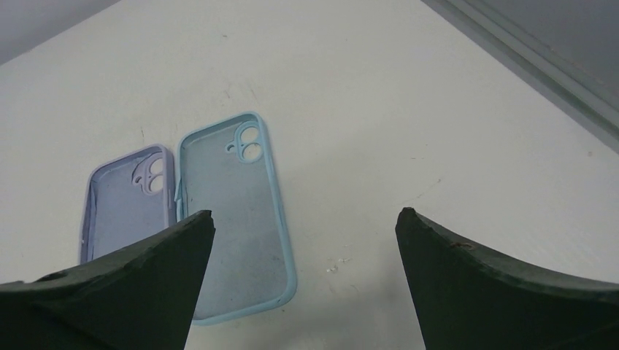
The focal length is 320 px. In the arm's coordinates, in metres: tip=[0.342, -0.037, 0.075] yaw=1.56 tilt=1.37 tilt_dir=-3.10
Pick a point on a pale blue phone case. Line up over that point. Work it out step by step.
Pale blue phone case: pixel (226, 185)
Spot straight below the gripper: (334, 250)
Gap right in the image: about -0.085 m
Gap up in the image: about 0.057 m
Image right, in the arm's axes = (cos(yaw), sin(yaw)) = (cos(1.56), sin(1.56)) = (0.011, 1.000)
Image up, in the arm's axes = (-sin(yaw), cos(yaw)) = (-1.000, 0.011)
Move = gap right * image right + gap up * image up = -0.085 * (0.011, 1.000) + 0.057 * (-1.000, 0.011) = (-0.058, -0.084) m
Target = tip + move = (0.342, -0.037) + (-0.058, -0.084) = (0.284, -0.121) m
Distance to move = sqrt((-0.058)^2 + (-0.084)^2) = 0.102 m
Lined up to begin with (within 0.02 m)? 0.102 >= 0.02, so no
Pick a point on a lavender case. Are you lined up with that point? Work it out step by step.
Lavender case: pixel (130, 211)
Spot straight below the gripper: (334, 250)
Gap right in the image: about -0.167 m
Gap up in the image: about 0.042 m
Image right, in the arm's axes = (cos(yaw), sin(yaw)) = (cos(1.56), sin(1.56)) = (0.011, 1.000)
Image up, in the arm's axes = (-sin(yaw), cos(yaw)) = (-1.000, 0.011)
Move = gap right * image right + gap up * image up = -0.167 * (0.011, 1.000) + 0.042 * (-1.000, 0.011) = (-0.044, -0.167) m
Target = tip + move = (0.342, -0.037) + (-0.044, -0.167) = (0.298, -0.204) m
Distance to move = sqrt((-0.044)^2 + (-0.167)^2) = 0.173 m
Lined up (within 0.02 m)? 0.173 >= 0.02, so no
